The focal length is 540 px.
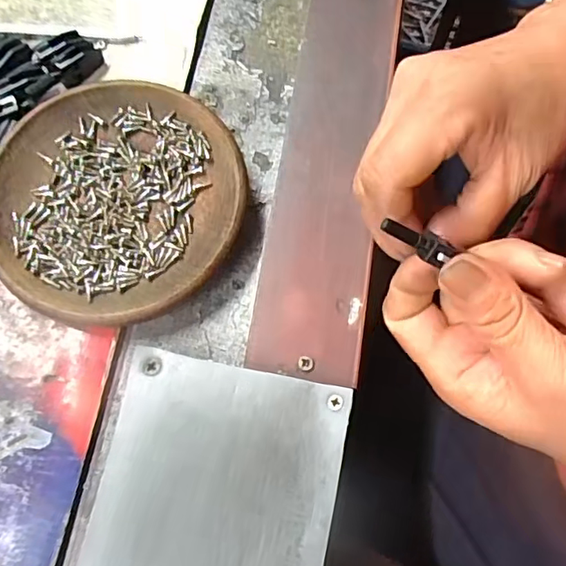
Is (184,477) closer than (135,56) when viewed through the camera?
Yes

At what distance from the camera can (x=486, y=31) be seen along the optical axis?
0.527 meters

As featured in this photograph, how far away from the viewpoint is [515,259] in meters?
0.197

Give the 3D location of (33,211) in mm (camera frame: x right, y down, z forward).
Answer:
(-113, -33, 256)

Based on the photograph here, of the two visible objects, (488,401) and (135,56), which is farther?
(135,56)

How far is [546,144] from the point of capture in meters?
0.211

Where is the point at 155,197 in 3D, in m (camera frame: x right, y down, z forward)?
(-0.059, -0.040, 0.258)

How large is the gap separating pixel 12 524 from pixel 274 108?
0.718ft

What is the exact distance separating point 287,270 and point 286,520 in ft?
0.348

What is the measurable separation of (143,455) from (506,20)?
1.673 feet

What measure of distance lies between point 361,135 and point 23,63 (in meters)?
0.169

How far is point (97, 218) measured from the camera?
9.99 inches

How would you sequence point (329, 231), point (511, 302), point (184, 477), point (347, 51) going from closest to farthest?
point (511, 302) < point (184, 477) < point (329, 231) < point (347, 51)

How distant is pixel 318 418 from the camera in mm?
226

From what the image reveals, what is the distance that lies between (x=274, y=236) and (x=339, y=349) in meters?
0.062

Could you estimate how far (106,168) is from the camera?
0.262m

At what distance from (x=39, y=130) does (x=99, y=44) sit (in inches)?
2.32

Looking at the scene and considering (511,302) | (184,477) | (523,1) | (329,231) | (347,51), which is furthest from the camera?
(523,1)

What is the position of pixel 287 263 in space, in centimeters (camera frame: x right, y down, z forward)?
(0.3, -0.9, 25.0)

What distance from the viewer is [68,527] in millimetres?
227

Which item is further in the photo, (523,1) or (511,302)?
(523,1)

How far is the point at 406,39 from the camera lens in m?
0.966

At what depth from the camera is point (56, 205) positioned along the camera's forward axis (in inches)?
10.15
